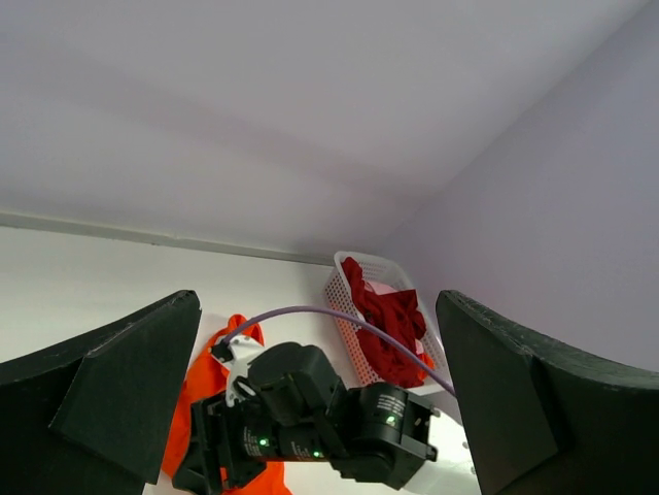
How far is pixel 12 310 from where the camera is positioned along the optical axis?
53.8cm

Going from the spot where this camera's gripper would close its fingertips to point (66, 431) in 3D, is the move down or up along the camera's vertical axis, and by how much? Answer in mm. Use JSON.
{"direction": "down", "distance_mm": 18}

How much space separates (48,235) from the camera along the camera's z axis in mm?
635

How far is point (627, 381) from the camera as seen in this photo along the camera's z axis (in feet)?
0.21

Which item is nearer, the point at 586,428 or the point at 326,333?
the point at 586,428

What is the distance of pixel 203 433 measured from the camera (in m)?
0.41

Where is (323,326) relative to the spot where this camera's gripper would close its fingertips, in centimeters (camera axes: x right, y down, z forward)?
(-1.4, 14.9, 76.5)

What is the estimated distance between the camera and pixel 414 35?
25.28 inches

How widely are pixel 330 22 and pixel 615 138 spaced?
0.59 m

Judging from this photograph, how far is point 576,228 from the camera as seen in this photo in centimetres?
79.9

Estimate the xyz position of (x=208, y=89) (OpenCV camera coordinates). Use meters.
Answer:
(-0.183, -0.242, 0.592)

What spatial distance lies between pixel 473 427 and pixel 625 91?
896 mm

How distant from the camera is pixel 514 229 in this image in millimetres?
892

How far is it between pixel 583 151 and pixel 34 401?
948 mm

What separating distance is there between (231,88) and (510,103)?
60.0 cm

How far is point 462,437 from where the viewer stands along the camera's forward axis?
0.38 metres

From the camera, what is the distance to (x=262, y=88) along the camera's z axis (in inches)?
24.53

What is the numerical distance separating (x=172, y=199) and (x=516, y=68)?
0.71 metres

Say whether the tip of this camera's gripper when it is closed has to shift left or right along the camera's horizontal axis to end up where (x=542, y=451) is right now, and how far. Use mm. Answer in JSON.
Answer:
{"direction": "right", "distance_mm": 47}

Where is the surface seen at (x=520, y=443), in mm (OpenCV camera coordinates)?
(41, 41, 87)

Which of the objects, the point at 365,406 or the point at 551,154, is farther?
the point at 551,154

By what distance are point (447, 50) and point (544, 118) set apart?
0.32 metres

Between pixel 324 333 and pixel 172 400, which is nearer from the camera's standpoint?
pixel 172 400

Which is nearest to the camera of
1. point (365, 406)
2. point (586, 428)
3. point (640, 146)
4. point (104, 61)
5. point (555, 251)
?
point (586, 428)

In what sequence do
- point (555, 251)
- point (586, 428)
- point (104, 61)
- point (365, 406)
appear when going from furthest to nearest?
point (555, 251), point (104, 61), point (365, 406), point (586, 428)

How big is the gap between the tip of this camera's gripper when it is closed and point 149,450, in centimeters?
7.1

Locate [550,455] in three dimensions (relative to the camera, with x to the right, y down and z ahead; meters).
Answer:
(0.041, 0.038, 0.075)
